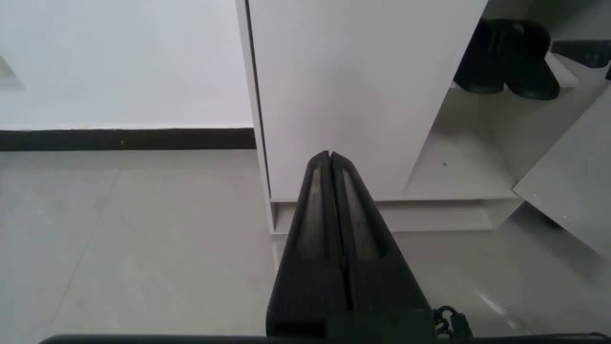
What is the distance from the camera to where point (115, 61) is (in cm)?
52.0

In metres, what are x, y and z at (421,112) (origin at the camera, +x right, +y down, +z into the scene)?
(0.133, -0.070, 0.349)

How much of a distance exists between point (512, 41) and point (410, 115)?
7.62 inches

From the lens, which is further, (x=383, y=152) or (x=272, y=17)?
(x=383, y=152)

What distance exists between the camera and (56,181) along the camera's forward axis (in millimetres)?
612

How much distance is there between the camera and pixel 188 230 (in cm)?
56.4

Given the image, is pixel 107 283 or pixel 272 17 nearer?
pixel 272 17

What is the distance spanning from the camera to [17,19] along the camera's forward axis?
0.47 metres

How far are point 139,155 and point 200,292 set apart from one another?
327 mm

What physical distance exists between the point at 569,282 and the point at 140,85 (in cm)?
84.5

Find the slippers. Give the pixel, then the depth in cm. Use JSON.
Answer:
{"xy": [506, 57], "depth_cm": 39.2}

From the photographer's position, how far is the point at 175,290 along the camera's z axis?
50.6 cm

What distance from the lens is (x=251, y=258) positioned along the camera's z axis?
0.54 m

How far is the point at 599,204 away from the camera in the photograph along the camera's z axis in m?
0.40

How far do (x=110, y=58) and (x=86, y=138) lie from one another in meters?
0.20

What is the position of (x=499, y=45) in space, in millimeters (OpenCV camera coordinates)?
(255, -166, 398)

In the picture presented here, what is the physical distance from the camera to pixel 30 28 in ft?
1.57

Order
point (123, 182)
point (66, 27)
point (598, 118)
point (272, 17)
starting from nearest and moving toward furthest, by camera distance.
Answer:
point (272, 17), point (598, 118), point (66, 27), point (123, 182)
